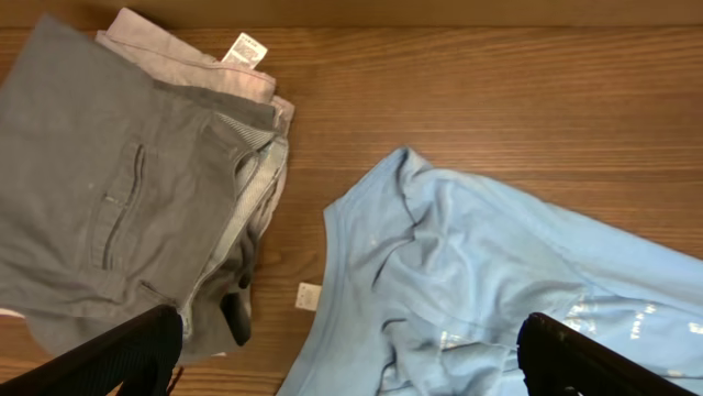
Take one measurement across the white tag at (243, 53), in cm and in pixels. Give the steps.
Physical size ≈ 3.8 cm
Endpoints: (232, 45), (258, 64)
Apparent size = √((258 - 232)² + (64 - 45)²) = 32 px
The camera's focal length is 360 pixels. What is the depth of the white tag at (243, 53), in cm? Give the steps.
Depth = focal length · physical size / apparent size = 360 · 3.8 / 32 = 42.8 cm
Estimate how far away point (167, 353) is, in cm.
9.0
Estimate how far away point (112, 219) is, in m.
0.32
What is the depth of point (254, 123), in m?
0.32
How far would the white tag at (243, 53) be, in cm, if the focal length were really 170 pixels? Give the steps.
Depth = focal length · physical size / apparent size = 170 · 3.8 / 32 = 20.2 cm
